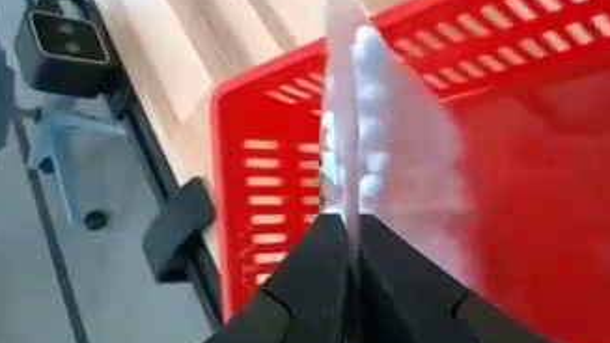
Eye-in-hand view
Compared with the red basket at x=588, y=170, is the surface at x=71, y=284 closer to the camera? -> no
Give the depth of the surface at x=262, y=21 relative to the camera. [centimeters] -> approximately 29 centimeters
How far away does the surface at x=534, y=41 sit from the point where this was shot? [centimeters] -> approximately 18 centimeters
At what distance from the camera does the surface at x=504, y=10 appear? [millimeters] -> approximately 165 millimeters
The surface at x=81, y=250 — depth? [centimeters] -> approximately 202 centimeters
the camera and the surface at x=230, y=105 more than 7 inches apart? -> yes
